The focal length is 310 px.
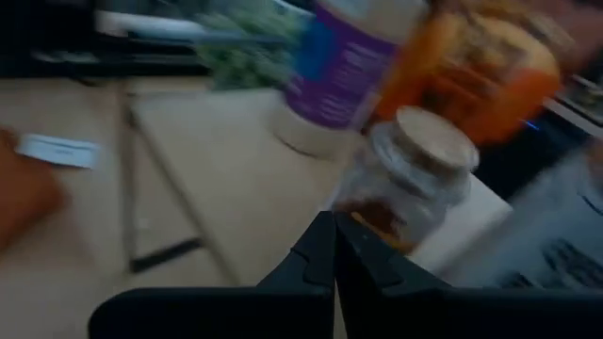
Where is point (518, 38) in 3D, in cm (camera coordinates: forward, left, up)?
(15.1, -10.7, 6.7)

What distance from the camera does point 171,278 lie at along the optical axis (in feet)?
0.781

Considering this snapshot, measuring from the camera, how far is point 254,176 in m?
0.356

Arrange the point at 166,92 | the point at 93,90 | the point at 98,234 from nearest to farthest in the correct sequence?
1. the point at 98,234
2. the point at 93,90
3. the point at 166,92

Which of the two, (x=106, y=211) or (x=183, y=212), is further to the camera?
(x=183, y=212)

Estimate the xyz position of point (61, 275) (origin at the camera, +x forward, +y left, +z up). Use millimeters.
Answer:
(212, 170, -73)

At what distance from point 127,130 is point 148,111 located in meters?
0.045

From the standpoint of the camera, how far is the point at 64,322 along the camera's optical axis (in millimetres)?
194

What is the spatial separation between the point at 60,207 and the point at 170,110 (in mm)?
179

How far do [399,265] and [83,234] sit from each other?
0.260 m

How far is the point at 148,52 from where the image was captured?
43.2 cm

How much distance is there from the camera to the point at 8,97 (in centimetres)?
30.5

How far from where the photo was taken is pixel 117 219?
10.06 inches

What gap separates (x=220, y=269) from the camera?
25.9 centimetres

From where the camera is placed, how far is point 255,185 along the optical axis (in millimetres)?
346

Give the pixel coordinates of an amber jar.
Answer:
(480,56)

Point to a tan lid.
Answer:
(437, 138)

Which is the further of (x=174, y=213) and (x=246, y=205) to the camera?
(x=246, y=205)

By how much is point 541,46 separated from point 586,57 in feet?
0.066

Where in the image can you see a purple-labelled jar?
(339, 61)
